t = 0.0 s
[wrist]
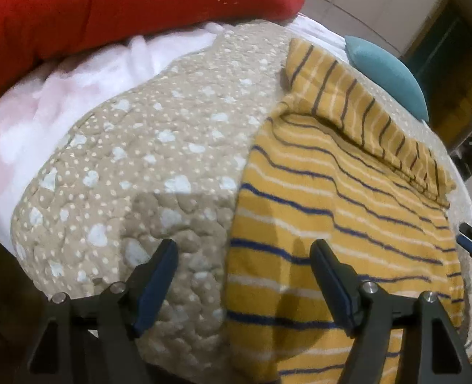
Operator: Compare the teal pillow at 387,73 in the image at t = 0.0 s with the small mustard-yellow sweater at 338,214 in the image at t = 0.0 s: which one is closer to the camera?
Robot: the small mustard-yellow sweater
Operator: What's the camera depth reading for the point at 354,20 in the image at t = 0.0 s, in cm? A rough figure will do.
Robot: 136 centimeters
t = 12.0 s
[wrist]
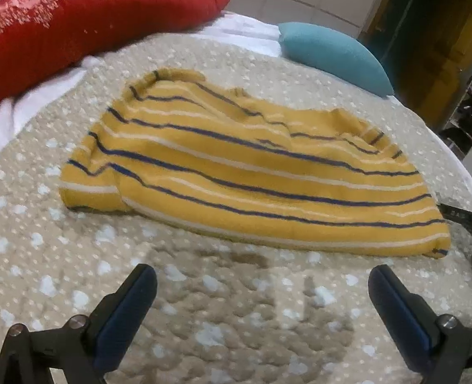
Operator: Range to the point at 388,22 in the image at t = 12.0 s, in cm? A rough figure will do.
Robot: 220 centimeters
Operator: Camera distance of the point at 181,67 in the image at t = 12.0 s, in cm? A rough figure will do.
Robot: 45 centimeters
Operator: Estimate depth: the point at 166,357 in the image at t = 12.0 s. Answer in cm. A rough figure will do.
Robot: 13 centimeters
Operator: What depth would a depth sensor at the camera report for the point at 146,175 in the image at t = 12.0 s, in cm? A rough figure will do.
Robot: 21 centimeters
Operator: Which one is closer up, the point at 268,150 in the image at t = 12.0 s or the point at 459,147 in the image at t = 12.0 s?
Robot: the point at 268,150 in the image at t = 12.0 s
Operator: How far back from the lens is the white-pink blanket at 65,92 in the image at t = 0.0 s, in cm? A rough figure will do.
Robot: 16 centimeters
